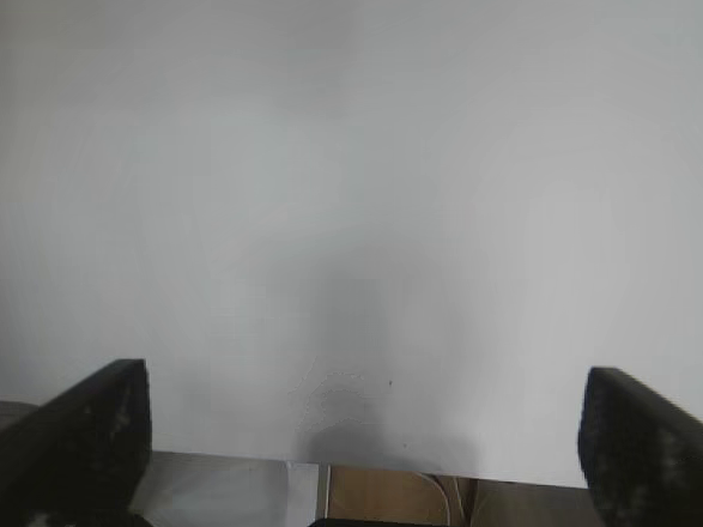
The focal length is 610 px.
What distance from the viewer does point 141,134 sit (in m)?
0.277

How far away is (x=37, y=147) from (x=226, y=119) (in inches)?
3.41

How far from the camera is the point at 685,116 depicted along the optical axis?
26.5 cm

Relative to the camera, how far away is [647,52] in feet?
0.843

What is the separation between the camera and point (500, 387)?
1.011 ft

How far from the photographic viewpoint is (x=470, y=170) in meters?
0.275

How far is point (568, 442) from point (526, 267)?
9.9 cm

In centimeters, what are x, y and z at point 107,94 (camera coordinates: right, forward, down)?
(-10.7, 27.2, -7.5)

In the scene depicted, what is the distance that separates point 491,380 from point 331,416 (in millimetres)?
83

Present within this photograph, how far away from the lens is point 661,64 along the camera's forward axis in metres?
0.258

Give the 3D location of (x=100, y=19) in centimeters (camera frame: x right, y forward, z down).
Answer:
(-10.6, 26.3, -10.4)

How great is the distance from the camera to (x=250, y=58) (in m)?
0.265

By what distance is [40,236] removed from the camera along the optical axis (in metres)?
0.294

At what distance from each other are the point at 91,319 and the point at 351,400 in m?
0.134

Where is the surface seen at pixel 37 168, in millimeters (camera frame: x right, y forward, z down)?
(-142, 284, -43)

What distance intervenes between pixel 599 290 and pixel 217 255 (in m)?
0.182

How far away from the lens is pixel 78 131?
278mm

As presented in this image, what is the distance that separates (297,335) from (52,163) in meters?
0.137
